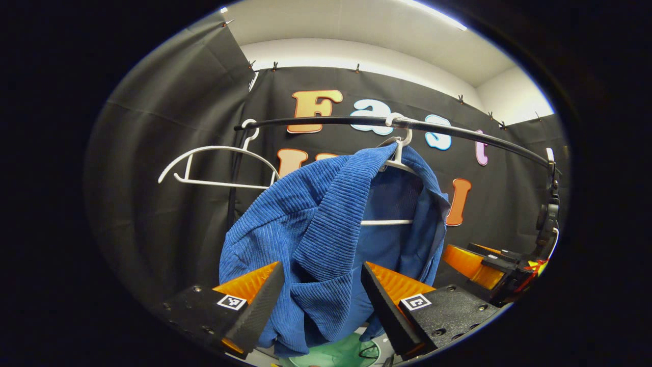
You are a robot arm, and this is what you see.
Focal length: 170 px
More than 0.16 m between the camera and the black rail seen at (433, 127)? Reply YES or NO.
YES
